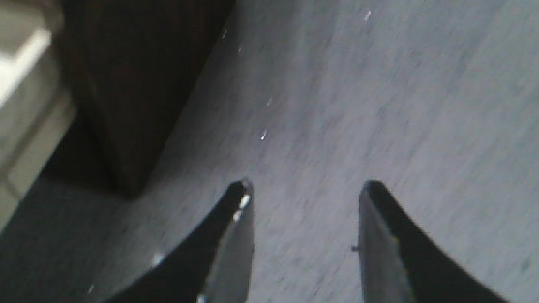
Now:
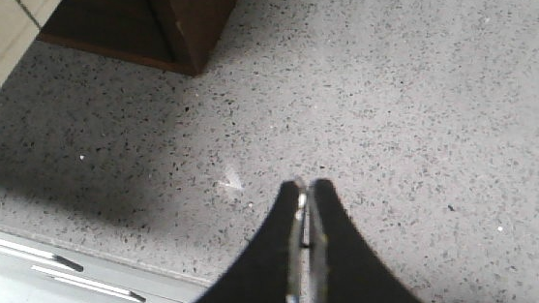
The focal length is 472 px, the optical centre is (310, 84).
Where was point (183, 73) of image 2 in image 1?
[122, 197]
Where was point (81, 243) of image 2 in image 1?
out of view
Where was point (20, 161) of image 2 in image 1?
out of view
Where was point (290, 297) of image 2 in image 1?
on the gripper
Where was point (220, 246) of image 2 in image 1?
out of view
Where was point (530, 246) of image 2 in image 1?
out of view
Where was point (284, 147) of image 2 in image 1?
hidden
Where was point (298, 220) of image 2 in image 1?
on the gripper
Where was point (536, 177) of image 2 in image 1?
hidden
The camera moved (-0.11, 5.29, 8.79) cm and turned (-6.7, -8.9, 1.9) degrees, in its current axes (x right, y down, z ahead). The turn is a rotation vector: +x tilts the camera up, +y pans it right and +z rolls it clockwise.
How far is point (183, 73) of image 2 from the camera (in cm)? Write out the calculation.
In image 1: (122, 197)
Lens distortion: small
Corrected for the turn = (122, 197) rotated by (6.7, 8.9, -1.9) degrees = (208, 141)
Parallax in y = 141 - 73 = 68 px
Pixels from centre = 141 - 84 = 57 px
Depth = (focal length * move down - pixels from centre * move ahead) / parallax = (472 * 5.29 - 57 * 8.79) / 68 = (2496.88 - 501.03) / 68 = 1995.85 / 68 = 29.4 cm
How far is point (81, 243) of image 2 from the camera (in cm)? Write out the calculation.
In image 1: out of view, so can't triangulate
Estimated depth ≈ 25.1 cm
